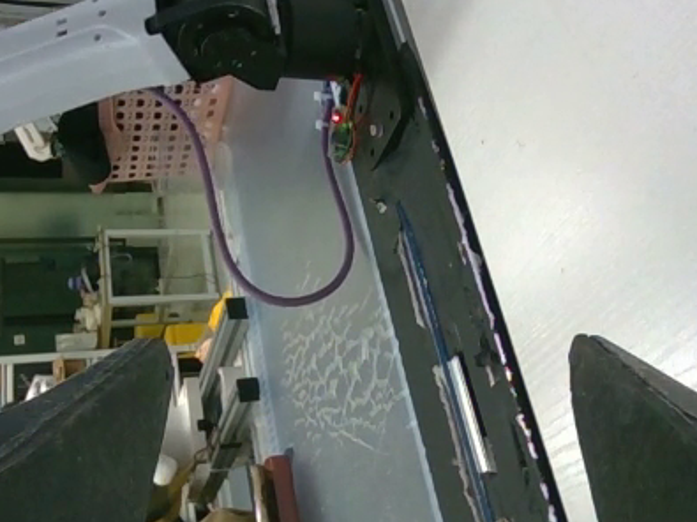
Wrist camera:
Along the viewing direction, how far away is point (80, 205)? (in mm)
5130 mm
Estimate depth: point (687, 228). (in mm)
281 mm
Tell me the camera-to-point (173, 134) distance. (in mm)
1020 mm
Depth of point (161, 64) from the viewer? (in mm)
503 mm
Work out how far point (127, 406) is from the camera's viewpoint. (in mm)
124 mm
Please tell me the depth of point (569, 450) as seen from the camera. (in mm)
352 mm
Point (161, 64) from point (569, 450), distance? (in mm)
347 mm
